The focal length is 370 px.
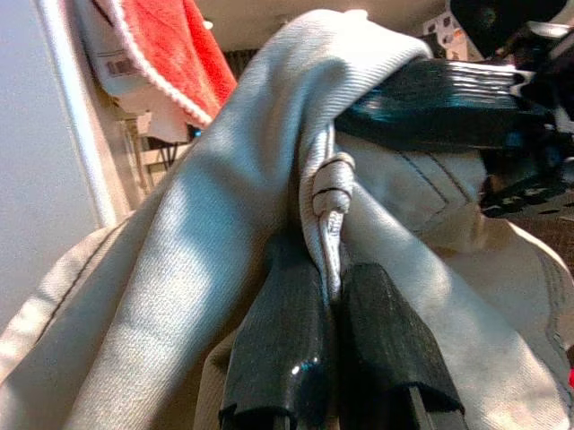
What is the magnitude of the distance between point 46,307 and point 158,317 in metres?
0.07

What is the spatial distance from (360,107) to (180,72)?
0.30 metres

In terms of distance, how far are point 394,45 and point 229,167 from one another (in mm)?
53

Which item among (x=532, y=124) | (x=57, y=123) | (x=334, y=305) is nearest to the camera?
(x=334, y=305)

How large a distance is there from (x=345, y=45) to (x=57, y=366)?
4.31 inches

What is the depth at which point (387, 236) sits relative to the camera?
0.315ft

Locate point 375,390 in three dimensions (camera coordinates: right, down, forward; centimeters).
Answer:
(1.3, 2.7, 5.7)

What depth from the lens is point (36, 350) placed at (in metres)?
0.10

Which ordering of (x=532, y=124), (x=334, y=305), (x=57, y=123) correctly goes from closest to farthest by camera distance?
(x=334, y=305) < (x=532, y=124) < (x=57, y=123)

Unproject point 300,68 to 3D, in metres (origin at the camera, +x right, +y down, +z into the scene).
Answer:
(0.002, -0.035, 0.087)

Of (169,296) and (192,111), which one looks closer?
(169,296)

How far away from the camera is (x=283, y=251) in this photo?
3.26 inches

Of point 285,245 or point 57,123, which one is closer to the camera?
point 285,245

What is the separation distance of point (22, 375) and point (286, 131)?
0.10 metres

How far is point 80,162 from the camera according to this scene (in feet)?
0.97

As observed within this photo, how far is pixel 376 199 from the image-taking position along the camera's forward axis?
0.354 feet

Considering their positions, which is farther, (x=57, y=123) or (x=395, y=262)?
(x=57, y=123)

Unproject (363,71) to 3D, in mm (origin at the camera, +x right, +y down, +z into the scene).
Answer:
(17, -34, 85)

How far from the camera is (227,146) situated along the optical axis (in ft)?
0.31

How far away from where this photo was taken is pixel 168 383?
0.255 ft

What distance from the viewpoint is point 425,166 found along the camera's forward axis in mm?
104

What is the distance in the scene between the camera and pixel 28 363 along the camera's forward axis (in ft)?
0.32

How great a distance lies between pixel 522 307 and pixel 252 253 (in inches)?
4.46
